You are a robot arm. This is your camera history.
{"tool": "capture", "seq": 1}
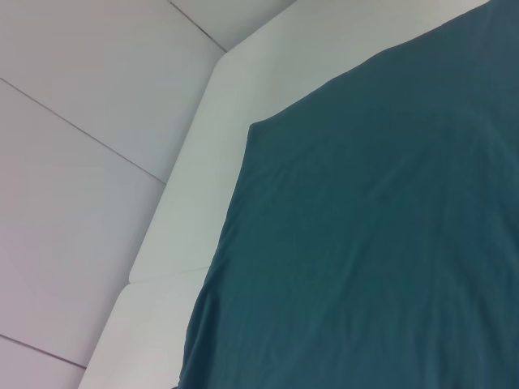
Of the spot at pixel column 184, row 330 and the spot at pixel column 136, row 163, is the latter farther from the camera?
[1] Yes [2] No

1

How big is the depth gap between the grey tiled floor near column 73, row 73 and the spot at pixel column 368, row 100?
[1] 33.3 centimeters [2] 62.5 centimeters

1

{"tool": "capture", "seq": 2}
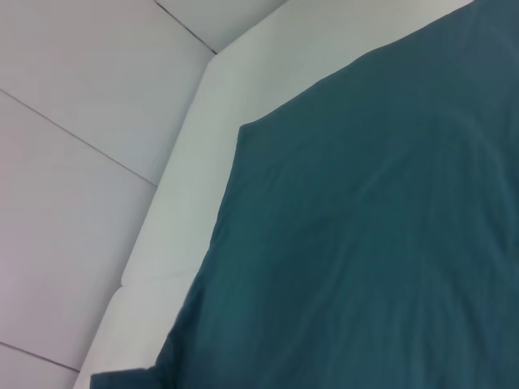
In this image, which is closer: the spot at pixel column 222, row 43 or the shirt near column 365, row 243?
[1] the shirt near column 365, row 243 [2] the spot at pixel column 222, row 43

1

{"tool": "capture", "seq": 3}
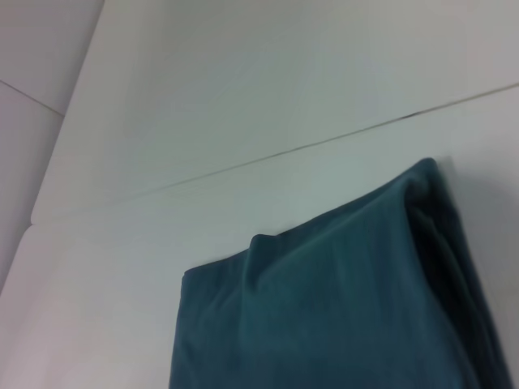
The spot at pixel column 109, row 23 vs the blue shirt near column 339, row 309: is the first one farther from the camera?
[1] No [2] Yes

2

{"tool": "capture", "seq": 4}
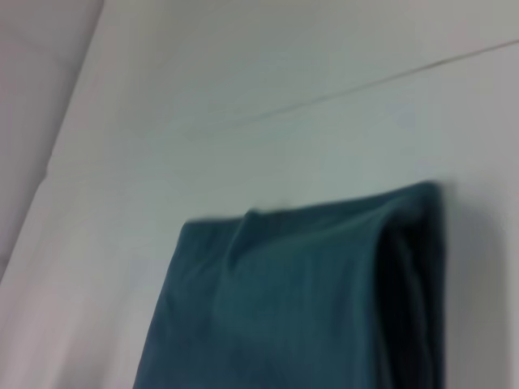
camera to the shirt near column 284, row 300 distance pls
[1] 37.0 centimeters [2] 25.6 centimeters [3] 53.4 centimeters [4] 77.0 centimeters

1

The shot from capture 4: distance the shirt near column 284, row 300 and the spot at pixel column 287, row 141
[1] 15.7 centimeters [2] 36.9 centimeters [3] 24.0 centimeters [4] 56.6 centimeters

1

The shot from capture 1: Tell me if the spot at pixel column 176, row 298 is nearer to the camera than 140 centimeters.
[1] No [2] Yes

2

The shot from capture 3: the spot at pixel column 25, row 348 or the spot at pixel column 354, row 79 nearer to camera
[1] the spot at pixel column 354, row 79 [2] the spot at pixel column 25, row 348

1

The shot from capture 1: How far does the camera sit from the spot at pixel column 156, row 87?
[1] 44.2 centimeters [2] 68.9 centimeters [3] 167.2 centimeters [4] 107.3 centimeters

4

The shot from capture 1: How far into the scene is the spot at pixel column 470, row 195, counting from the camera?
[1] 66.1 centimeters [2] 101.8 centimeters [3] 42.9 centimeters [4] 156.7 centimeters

3

